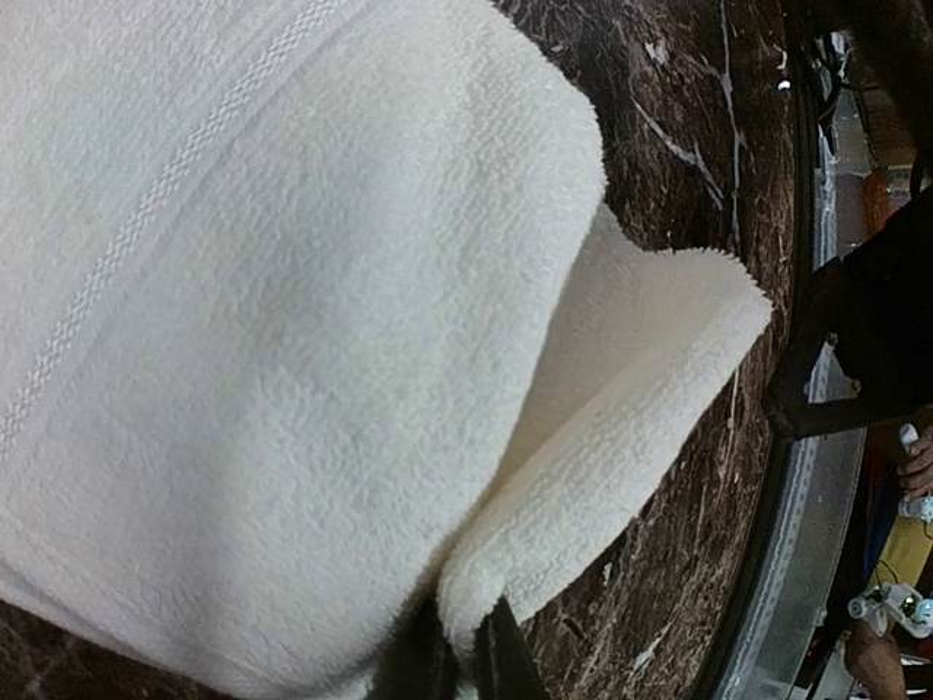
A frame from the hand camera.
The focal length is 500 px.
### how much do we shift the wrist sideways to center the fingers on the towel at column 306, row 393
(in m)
0.022 to the left

